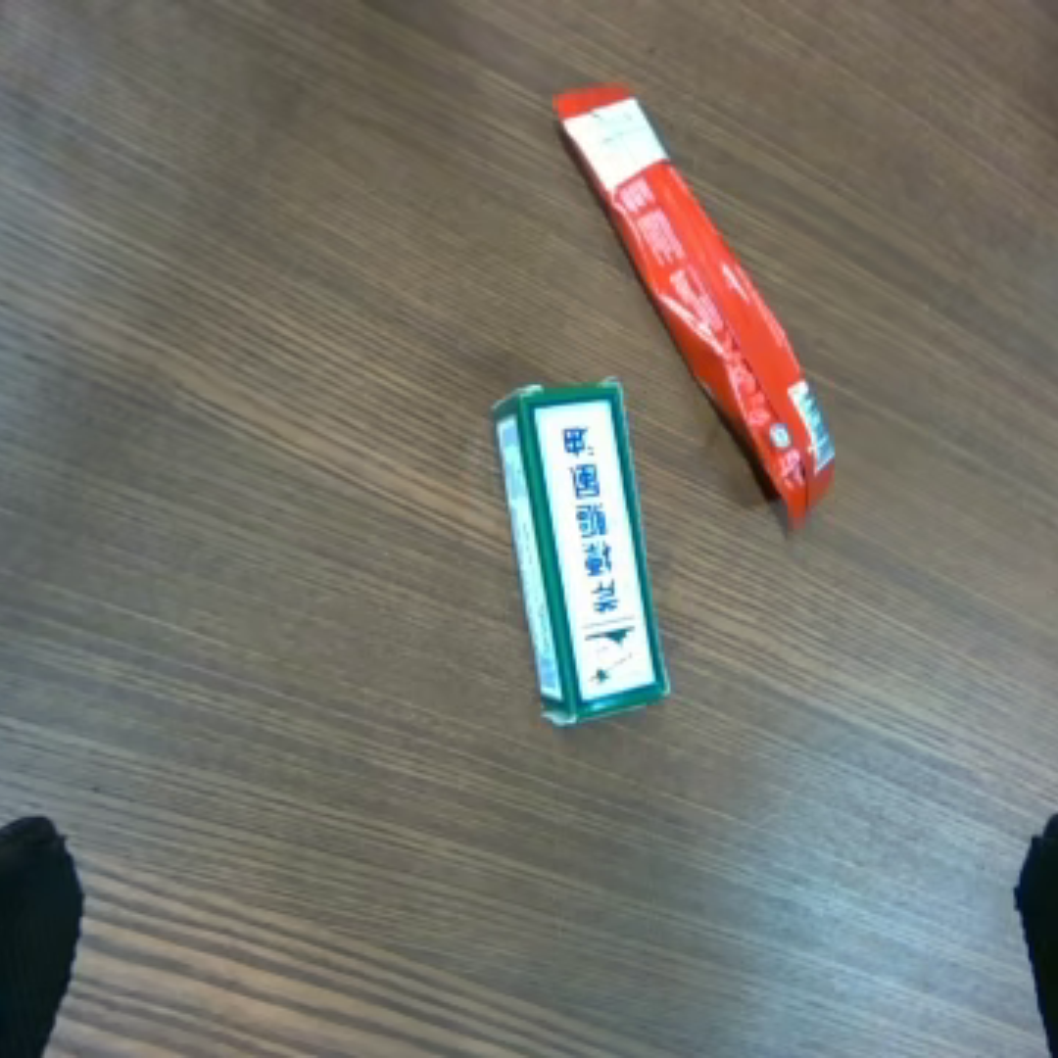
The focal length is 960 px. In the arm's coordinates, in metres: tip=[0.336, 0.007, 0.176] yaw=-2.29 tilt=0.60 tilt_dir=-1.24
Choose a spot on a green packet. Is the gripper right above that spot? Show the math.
Green packet: pixel (562, 436)
Spot straight below the gripper: (336, 682)
Offset right in the picture ≈ 0.058 m
Offset up in the picture ≈ 0.071 m
Picture right, in the arm's axes = (cos(yaw), sin(yaw)) = (cos(-2.29), sin(-2.29)) = (-0.659, -0.752)
Picture up, in the arm's axes = (-sin(yaw), cos(yaw)) = (0.752, -0.659)
Move = offset right × picture right + offset up × picture up = 0.058 × (-0.659, -0.752) + 0.071 × (0.752, -0.659) = (0.015, -0.090) m
New position = tip + move = (0.336, 0.007) + (0.015, -0.090) = (0.351, -0.083) m
Length of the move = √(0.015² + (-0.090)²) = 0.091 m
Lined up (within 0.02 m)? 0.091 ≥ 0.02, so no
